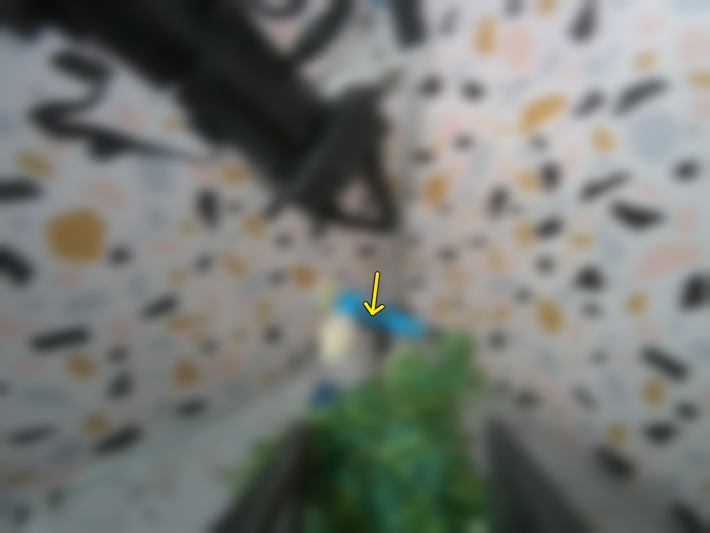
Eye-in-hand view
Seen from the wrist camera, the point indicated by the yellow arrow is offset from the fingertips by 4.4 cm left.
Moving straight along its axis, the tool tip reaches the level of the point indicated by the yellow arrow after 31.1 cm.
